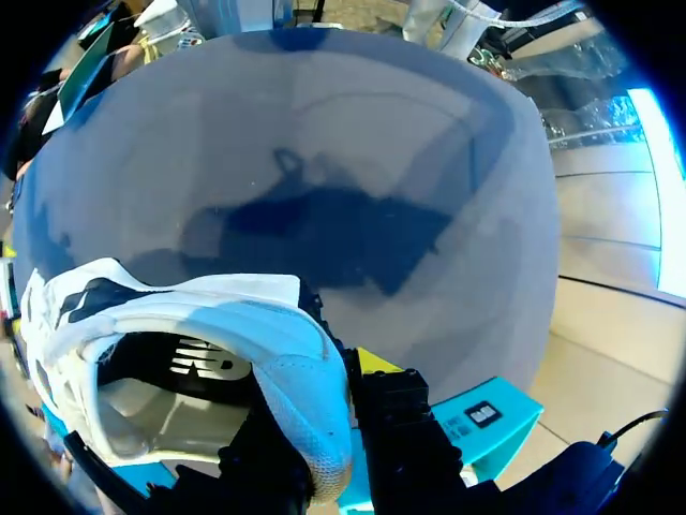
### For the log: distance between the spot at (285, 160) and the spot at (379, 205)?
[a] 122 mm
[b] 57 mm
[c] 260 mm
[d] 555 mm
[a]

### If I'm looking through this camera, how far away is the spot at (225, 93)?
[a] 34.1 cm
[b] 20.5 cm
[b]

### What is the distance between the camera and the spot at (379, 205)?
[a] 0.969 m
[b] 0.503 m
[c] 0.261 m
[c]

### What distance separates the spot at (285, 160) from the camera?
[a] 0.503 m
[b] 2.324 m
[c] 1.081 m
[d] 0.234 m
[d]

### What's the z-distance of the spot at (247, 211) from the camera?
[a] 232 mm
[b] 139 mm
[a]

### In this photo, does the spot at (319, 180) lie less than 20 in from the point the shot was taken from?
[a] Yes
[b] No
[a]

